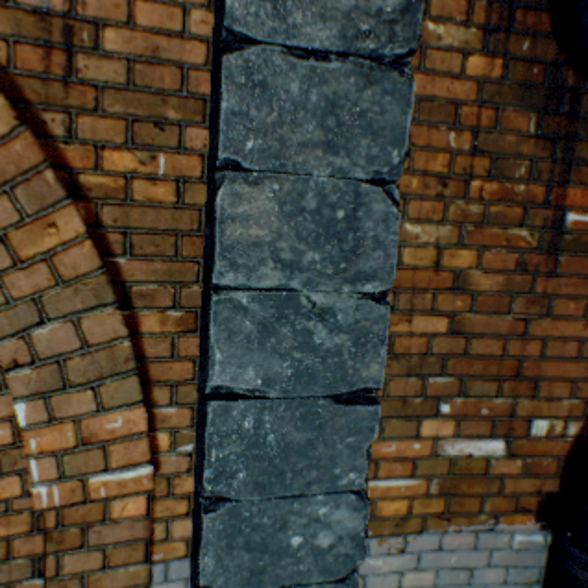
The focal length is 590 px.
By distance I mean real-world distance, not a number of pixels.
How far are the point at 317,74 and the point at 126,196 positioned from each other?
2.44 ft

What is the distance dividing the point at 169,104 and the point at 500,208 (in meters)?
1.36

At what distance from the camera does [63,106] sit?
6.13 feet

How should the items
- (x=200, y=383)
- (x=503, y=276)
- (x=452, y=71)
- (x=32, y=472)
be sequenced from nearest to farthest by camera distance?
1. (x=32, y=472)
2. (x=200, y=383)
3. (x=452, y=71)
4. (x=503, y=276)

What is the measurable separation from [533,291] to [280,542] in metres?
1.46

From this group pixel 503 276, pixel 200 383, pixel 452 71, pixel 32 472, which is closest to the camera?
pixel 32 472

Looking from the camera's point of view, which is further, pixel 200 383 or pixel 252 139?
pixel 200 383

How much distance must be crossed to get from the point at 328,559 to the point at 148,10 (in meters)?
2.07

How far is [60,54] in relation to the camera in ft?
6.04

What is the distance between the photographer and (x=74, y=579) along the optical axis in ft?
6.61

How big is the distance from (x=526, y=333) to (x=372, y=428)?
829 mm

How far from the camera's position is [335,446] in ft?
7.24

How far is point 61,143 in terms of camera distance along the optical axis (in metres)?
1.88

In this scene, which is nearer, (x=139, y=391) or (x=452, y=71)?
(x=139, y=391)

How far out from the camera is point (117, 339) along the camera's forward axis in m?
1.90

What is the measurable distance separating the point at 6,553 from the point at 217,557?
75 centimetres

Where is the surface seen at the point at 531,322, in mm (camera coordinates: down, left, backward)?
(128, -1009, -2548)

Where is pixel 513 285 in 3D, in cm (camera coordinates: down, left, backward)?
(-3, -91, -250)

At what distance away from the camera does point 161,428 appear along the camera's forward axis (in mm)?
2169

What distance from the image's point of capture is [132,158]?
1979mm

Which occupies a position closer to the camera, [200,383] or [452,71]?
[200,383]

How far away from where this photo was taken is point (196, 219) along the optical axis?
209 cm

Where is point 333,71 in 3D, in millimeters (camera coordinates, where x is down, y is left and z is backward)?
(-721, -126, -1970)
